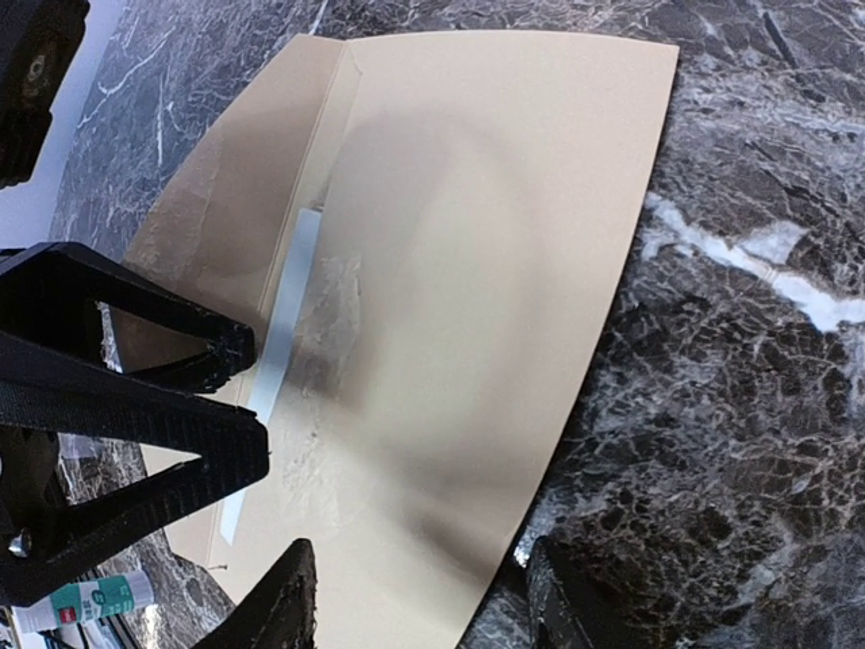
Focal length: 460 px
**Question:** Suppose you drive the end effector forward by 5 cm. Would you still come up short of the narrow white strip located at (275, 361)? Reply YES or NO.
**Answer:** YES.

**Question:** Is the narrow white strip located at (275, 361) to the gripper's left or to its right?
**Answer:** Left.

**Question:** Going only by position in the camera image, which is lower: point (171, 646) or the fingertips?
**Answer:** Point (171, 646).

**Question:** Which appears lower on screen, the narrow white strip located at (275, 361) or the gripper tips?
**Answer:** The gripper tips.

